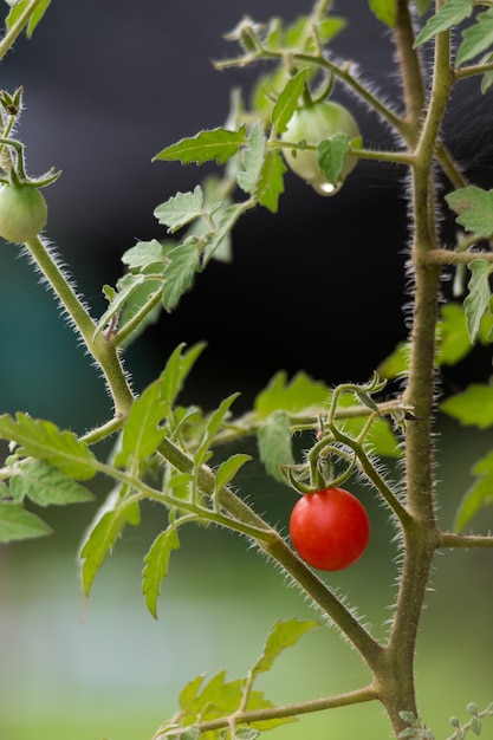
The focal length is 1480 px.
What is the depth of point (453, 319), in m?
0.626
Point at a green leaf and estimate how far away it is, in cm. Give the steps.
Position in the image: (155, 407)
Edge pixels: (122, 465), (198, 343)
Size in pixels = √((198 − 122)² + (465 − 343)²) = 144 px
Real size ≈ 3.7 cm
Depth = focal length × real size / size in pixels = 1480 × 3.7 / 144 = 38.0 cm
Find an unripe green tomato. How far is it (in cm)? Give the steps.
Position in the image: (313, 135)
Edge pixels: (312, 187), (324, 101)
Size in pixels = √((324 − 312)² + (187 − 101)²) = 87 px
Real size ≈ 3.1 cm
Depth = focal length × real size / size in pixels = 1480 × 3.1 / 87 = 52.7 cm
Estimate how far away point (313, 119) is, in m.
0.516
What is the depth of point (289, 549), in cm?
44.4
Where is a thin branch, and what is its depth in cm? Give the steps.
Position in the image: (279, 711)
Edge pixels: (154, 737), (376, 692)
Size in pixels = √((376 − 154)² + (737 − 692)²) = 227 px
Real size ≈ 6.7 cm
Depth = focal length × real size / size in pixels = 1480 × 6.7 / 227 = 43.7 cm
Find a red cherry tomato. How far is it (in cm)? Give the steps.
Position in the image: (330, 528)
Edge pixels: (313, 493), (346, 566)
Size in pixels = √((346 − 313)² + (566 − 493)²) = 80 px
Real size ≈ 2.4 cm
Depth = focal length × real size / size in pixels = 1480 × 2.4 / 80 = 44.4 cm
